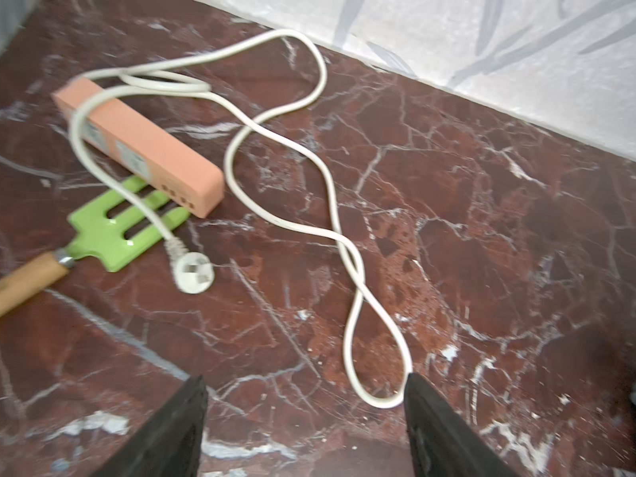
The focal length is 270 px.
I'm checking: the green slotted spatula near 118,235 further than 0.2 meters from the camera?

Yes.

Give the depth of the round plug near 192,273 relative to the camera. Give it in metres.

0.228 meters.

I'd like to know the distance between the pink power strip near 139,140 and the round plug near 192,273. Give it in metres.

0.121 meters.

